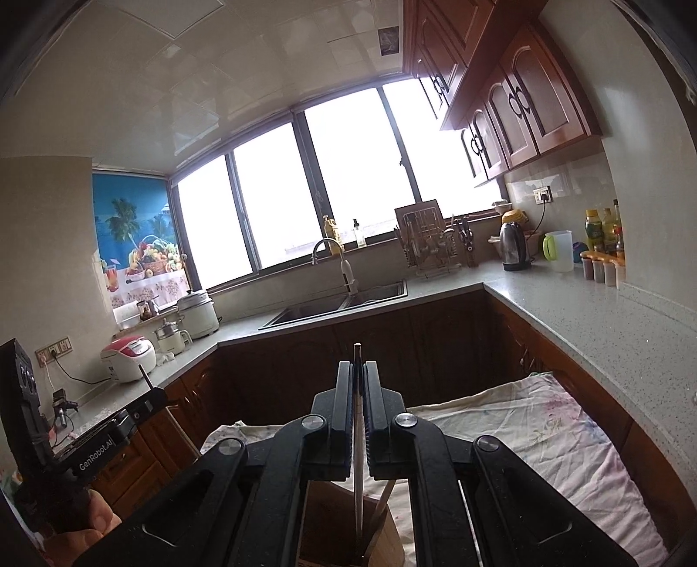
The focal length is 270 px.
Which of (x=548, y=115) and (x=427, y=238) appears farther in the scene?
(x=427, y=238)

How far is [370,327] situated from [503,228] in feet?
2.598

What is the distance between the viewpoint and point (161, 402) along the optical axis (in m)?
0.167

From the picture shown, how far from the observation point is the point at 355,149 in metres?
1.737

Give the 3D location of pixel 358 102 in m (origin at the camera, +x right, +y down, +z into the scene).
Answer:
(0.031, -1.489, 1.634)

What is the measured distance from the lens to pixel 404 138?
1.660 metres

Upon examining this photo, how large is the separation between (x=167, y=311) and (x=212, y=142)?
1.455 meters

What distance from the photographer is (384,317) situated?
3.913 ft

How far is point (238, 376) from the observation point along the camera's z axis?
141.0cm

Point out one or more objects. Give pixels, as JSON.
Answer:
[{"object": "pale chopstick-like stick", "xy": [357, 474]}]

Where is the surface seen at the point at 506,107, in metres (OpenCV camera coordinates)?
(0.620, -0.779, 0.752)

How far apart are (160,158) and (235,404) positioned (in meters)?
2.037

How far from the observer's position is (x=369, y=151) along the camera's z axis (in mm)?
1725

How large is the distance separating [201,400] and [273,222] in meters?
1.387

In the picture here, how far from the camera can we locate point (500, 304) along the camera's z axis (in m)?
0.905

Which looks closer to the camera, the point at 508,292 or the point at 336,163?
the point at 508,292

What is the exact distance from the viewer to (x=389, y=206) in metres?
1.783

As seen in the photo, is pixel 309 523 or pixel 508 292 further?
pixel 508 292
